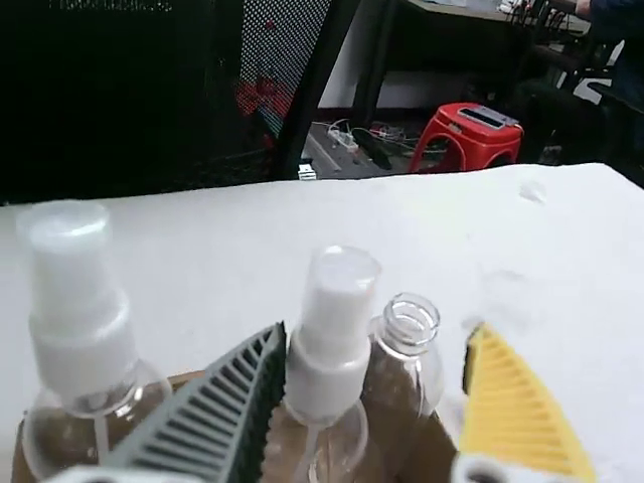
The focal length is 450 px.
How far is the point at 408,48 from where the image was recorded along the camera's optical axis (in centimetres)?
213.9

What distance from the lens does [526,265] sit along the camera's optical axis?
15.76 inches

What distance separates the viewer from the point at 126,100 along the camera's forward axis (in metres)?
0.508

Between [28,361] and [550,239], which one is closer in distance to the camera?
[28,361]

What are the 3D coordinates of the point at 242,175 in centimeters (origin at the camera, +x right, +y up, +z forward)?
(-11.5, 9.6, 65.3)

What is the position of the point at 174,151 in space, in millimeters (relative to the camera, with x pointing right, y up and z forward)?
(-188, 116, 580)

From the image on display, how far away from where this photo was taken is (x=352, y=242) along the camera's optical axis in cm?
38.3

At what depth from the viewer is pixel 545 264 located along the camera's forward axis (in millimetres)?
406

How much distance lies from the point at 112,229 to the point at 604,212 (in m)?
0.489

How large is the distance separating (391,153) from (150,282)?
6.452ft

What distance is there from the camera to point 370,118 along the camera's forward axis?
2.336 meters

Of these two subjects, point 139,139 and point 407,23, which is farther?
point 407,23

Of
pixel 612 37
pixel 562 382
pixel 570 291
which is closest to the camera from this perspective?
pixel 562 382

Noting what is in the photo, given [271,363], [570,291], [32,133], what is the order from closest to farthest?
[271,363] < [570,291] < [32,133]

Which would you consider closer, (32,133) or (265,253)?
(265,253)

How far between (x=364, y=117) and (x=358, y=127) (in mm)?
62

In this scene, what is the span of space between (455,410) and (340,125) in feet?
7.234

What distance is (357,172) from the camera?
1.991 metres

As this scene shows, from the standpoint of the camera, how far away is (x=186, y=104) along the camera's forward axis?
1.778 feet

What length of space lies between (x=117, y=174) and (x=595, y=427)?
549 mm

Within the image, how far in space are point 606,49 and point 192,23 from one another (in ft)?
5.328

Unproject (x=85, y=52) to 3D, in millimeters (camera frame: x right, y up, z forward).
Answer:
(-234, 187, 449)

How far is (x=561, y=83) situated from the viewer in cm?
170.2
